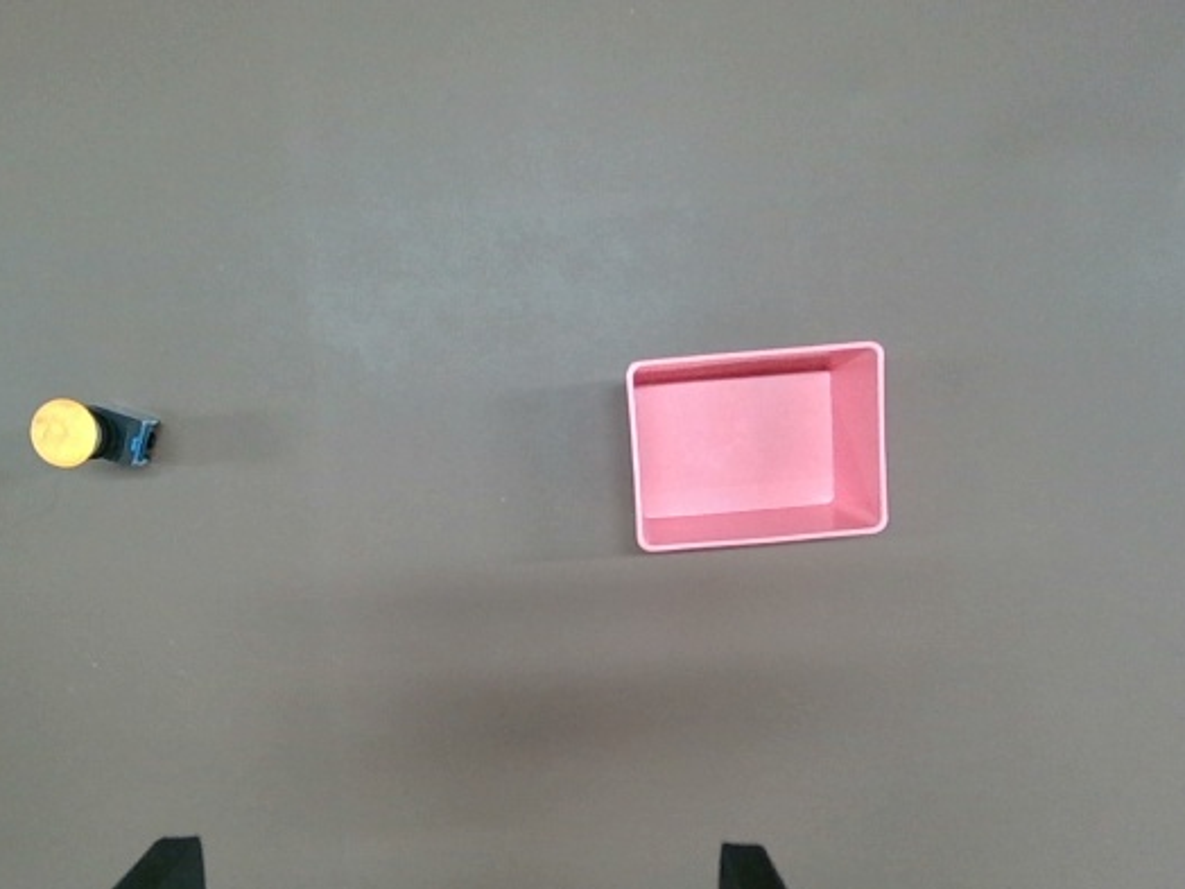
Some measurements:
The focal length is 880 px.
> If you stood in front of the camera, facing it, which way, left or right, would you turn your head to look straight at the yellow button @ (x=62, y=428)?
right
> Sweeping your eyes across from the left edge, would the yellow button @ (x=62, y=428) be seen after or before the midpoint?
before
